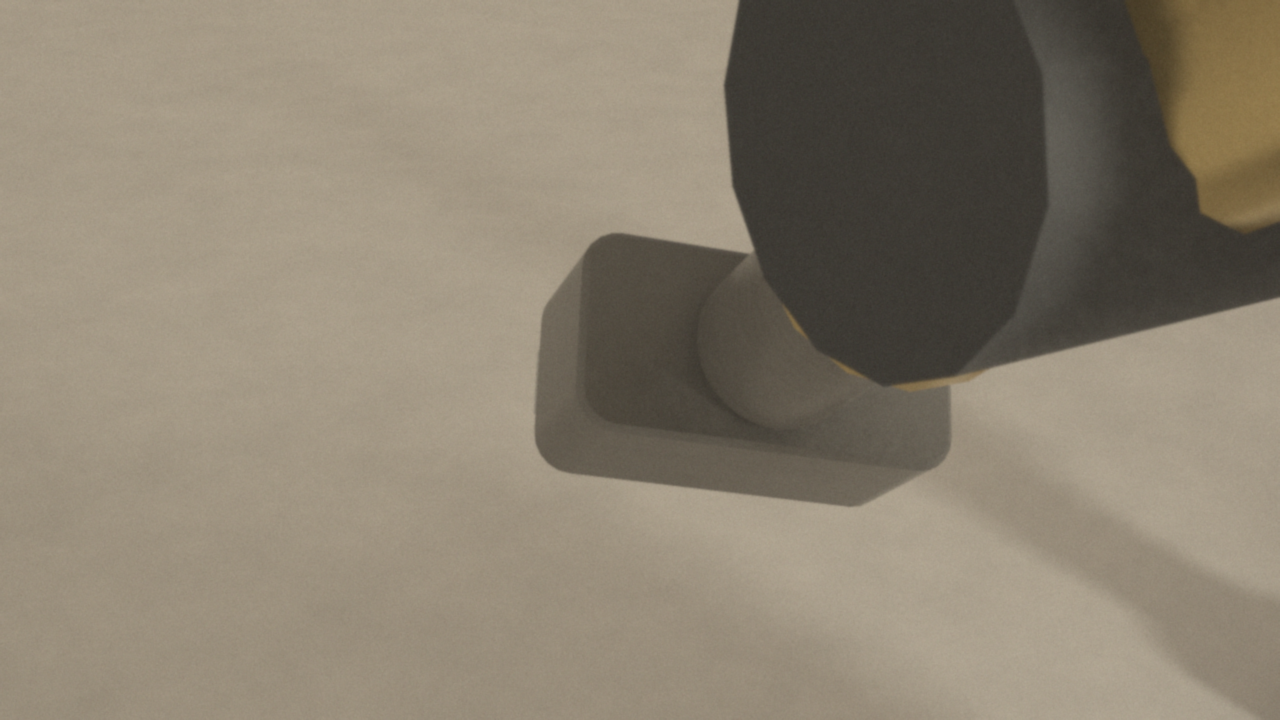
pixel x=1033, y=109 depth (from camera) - 24.4 cm
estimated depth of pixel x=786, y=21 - 29.2 cm
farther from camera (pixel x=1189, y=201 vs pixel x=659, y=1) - pixel x=659, y=1
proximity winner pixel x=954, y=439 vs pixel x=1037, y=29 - pixel x=1037, y=29
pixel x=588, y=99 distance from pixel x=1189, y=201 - 135.3 cm
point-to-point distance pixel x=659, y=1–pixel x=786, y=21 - 185.1 cm
